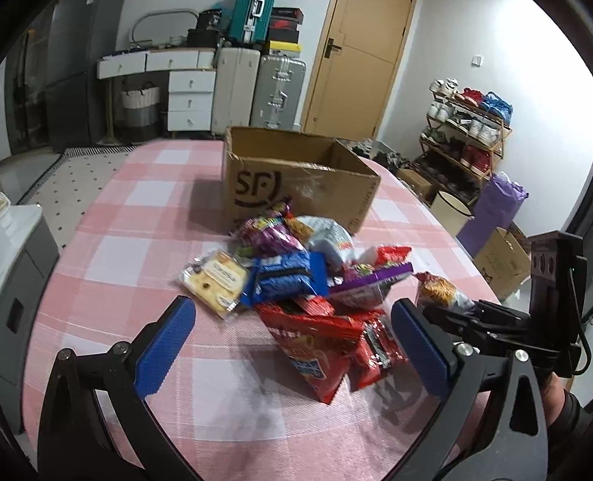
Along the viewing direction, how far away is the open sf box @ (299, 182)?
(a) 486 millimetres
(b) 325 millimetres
(b) 325 millimetres
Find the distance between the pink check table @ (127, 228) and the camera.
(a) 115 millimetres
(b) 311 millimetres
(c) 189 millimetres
(b) 311 millimetres
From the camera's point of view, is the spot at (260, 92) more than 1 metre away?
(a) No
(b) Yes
(b) Yes
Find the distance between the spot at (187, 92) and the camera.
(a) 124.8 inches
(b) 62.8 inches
(b) 62.8 inches
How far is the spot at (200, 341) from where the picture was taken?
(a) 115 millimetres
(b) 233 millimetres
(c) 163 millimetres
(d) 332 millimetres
(b) 233 millimetres
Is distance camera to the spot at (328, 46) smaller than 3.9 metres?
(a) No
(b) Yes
(b) Yes
